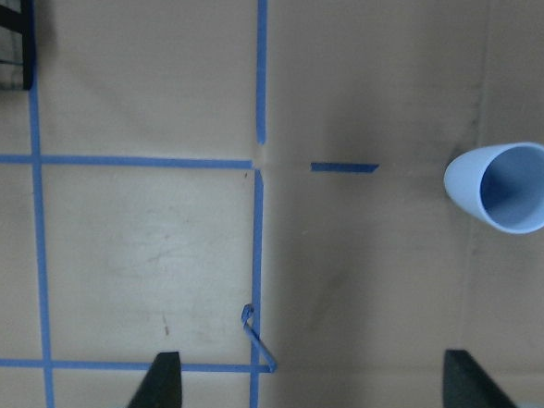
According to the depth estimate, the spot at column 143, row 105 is 0.46 metres from the camera.
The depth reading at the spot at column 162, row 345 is 0.50 metres.
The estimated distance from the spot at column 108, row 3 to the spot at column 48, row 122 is 0.14 metres.
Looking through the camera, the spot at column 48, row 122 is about 0.46 metres away.
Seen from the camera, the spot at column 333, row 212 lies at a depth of 0.47 metres.
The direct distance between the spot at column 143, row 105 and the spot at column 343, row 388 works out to 0.39 metres.
